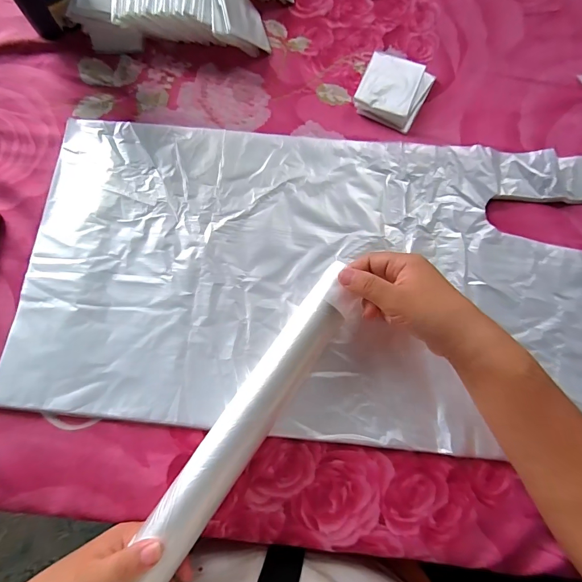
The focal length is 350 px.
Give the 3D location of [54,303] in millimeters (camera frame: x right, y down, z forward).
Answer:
(-230, 11, 331)

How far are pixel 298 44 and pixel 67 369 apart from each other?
0.442 meters

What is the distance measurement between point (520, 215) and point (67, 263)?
0.465m

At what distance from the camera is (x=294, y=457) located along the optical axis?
12.58 inches

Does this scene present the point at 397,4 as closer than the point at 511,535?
No

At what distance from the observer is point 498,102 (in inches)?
16.10

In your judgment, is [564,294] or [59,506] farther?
[564,294]

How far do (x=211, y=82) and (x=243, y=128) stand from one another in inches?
2.88

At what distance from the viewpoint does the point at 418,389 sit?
0.331 meters

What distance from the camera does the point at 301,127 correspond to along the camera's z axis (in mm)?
393

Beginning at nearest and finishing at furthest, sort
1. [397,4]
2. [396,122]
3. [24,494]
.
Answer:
[24,494] → [396,122] → [397,4]

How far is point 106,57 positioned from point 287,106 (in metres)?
0.229

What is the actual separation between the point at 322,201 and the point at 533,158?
0.225 m

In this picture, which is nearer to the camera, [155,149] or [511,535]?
[511,535]

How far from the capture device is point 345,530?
0.313 meters

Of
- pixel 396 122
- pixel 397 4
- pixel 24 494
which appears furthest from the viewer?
pixel 397 4

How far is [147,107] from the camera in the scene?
0.389 meters

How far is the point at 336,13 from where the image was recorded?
42.7 cm

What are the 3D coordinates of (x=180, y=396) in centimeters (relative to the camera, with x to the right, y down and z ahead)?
(-10.2, 9.5, 32.2)

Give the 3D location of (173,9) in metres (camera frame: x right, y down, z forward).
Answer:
(-0.130, -0.311, 0.366)

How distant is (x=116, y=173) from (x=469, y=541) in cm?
47.6

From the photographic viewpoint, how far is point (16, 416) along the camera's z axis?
1.035 feet

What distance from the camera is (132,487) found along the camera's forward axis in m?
0.311
